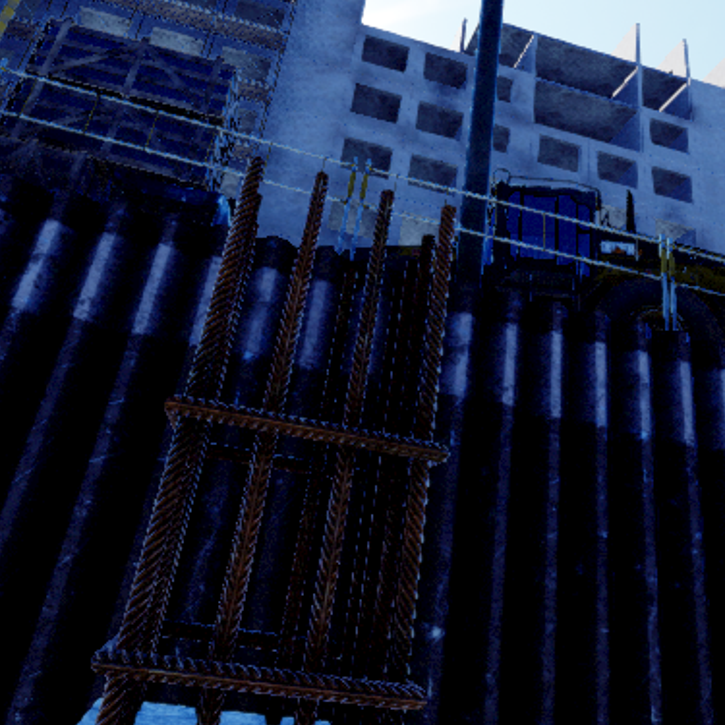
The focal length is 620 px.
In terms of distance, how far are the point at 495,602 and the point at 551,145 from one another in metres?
39.2

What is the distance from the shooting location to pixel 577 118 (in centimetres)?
4183

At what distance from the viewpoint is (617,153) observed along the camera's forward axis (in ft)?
126

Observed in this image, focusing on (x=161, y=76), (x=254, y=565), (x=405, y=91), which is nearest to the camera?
(x=254, y=565)

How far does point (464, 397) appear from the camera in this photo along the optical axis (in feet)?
19.7

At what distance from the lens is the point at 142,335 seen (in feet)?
18.1

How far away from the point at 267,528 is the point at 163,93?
208 inches

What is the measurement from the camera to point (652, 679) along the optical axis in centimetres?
563

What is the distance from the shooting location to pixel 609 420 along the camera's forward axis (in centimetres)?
634

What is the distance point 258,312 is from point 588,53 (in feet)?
146

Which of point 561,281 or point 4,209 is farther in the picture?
point 561,281

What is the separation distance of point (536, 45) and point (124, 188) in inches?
1619

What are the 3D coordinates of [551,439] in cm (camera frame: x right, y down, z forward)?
(185, 71, 605)

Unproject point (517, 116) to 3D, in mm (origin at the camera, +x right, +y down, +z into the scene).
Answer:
(9914, -15761, 37613)

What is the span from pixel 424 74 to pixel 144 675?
44.2 m

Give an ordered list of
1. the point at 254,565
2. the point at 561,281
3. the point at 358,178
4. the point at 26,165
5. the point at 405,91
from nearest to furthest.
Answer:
the point at 254,565 → the point at 26,165 → the point at 561,281 → the point at 358,178 → the point at 405,91

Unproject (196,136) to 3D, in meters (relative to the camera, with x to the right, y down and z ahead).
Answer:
(-1.96, -2.71, 7.14)

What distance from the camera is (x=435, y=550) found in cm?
558

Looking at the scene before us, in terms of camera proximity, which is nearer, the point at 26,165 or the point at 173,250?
the point at 173,250

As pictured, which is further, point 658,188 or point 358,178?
point 658,188

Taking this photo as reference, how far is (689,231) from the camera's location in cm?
3920

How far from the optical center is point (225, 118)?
7.34m

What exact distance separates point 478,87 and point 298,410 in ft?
17.4
